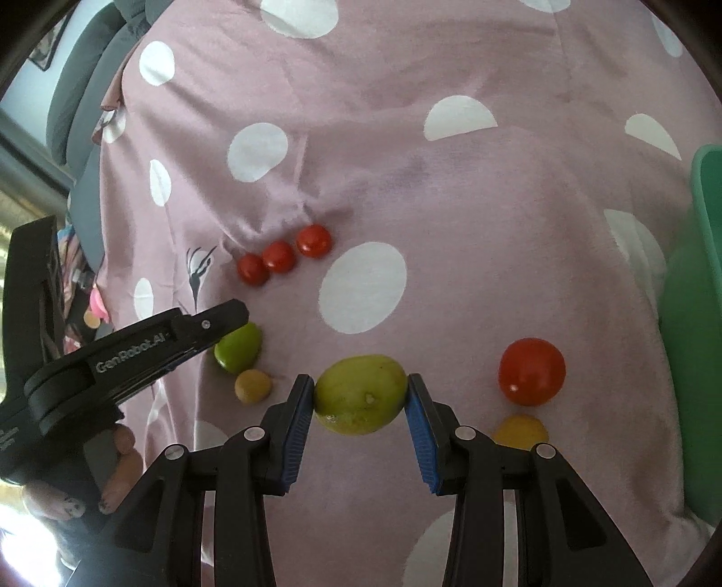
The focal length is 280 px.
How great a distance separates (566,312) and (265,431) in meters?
0.143

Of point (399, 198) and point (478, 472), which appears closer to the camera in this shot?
point (478, 472)

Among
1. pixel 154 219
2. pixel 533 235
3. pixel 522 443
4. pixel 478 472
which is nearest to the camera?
pixel 478 472

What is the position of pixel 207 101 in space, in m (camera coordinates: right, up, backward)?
(-0.163, 0.223, -0.203)

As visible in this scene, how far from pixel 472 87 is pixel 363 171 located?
0.431 feet

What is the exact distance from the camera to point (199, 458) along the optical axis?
0.209 ft

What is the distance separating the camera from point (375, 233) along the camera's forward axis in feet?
0.663

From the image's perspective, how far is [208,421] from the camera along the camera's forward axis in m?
0.173

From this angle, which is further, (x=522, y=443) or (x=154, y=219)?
(x=154, y=219)

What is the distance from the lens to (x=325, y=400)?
0.102 metres

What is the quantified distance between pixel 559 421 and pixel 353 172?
20.6cm

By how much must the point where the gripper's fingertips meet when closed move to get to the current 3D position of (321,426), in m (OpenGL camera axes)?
(-0.025, -0.036, -0.031)

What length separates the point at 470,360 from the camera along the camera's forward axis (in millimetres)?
135

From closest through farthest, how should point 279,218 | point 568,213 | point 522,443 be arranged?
point 522,443 → point 568,213 → point 279,218

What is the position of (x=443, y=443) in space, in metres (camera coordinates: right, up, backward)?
(0.025, -0.040, -0.073)

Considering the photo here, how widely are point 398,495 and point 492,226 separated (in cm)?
16.4

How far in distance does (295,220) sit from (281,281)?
0.175 feet

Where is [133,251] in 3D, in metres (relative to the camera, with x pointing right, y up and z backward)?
(-0.365, 0.093, -0.333)

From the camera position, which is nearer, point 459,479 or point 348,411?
point 459,479

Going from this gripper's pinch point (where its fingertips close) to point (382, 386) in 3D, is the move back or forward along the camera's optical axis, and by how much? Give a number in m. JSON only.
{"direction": "back", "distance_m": 0.029}

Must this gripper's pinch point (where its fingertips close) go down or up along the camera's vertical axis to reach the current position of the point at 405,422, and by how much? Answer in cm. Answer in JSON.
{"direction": "down", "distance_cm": 2.4}

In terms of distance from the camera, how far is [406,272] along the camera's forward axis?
0.176m

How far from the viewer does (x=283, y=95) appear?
20.0cm

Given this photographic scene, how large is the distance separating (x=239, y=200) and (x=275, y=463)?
237mm

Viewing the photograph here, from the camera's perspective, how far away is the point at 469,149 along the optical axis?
6.28 inches

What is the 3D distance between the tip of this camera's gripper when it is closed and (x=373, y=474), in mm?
54

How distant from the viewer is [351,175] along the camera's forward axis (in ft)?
0.630
